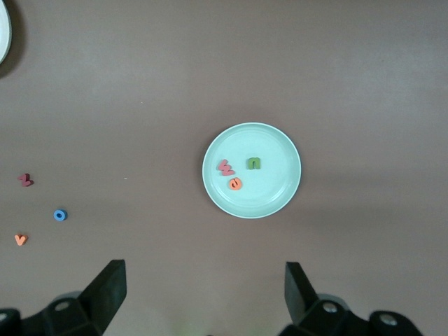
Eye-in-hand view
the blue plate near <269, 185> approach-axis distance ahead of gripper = 0.407 metres
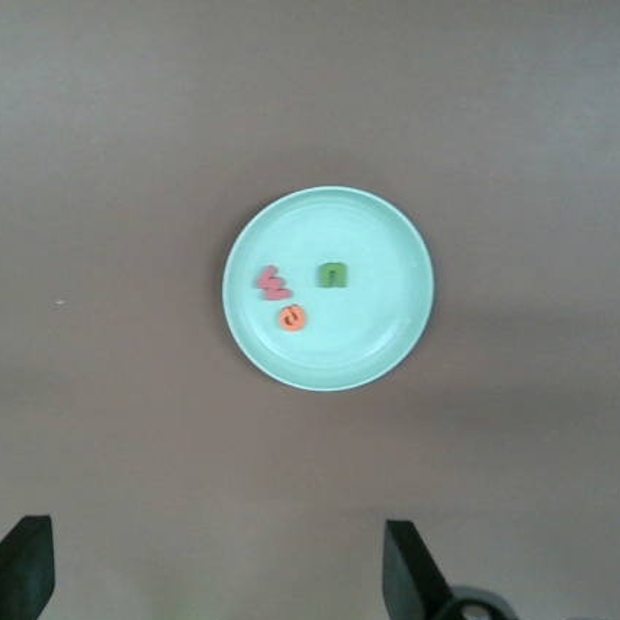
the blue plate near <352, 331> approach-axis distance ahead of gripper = 0.403 metres
